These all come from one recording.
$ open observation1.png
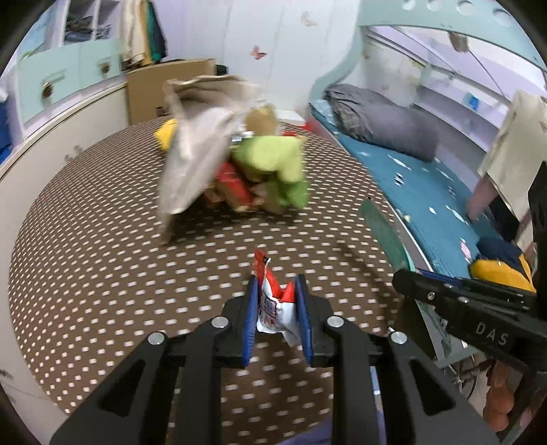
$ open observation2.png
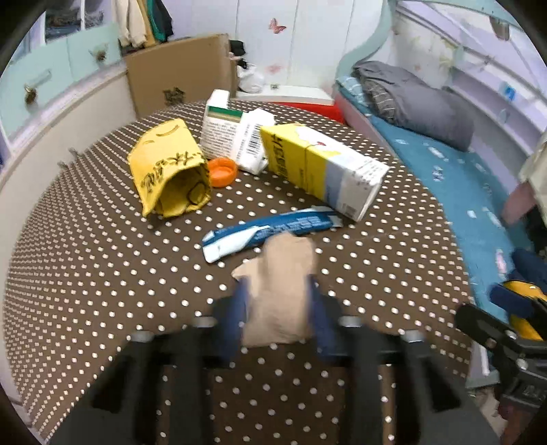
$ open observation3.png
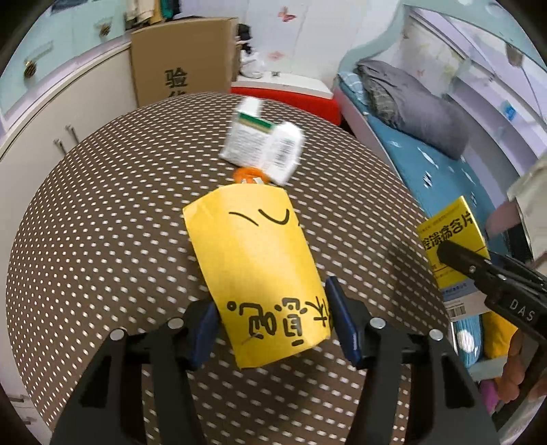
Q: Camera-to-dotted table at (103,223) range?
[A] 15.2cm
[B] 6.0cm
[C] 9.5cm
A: [A] 15.2cm
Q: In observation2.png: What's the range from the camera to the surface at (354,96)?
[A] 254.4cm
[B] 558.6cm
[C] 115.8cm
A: [C] 115.8cm
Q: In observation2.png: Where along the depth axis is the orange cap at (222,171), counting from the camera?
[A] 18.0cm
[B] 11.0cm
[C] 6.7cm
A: [A] 18.0cm
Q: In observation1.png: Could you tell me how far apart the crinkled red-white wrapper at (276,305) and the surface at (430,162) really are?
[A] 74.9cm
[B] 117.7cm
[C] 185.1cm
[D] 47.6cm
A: [C] 185.1cm
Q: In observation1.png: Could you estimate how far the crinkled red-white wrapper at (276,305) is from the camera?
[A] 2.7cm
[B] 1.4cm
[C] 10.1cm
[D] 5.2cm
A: [C] 10.1cm
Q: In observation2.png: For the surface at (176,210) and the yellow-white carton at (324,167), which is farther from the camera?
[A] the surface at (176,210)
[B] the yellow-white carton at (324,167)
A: [A] the surface at (176,210)
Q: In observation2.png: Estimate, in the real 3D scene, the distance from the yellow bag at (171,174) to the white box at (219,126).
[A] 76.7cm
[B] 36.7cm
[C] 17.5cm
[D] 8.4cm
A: [D] 8.4cm
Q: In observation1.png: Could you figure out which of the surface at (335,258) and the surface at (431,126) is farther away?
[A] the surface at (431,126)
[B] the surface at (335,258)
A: [A] the surface at (431,126)
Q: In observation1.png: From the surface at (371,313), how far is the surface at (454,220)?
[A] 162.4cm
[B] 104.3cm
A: [B] 104.3cm
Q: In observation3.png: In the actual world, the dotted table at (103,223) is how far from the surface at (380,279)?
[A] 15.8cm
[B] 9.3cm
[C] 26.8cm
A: [C] 26.8cm
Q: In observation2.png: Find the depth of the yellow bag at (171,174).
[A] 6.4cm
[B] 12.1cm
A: [B] 12.1cm
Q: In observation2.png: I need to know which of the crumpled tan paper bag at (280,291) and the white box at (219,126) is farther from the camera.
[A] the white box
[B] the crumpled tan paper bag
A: [A] the white box
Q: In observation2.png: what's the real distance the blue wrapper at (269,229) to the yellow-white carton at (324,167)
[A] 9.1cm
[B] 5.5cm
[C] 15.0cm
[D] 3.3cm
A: [B] 5.5cm
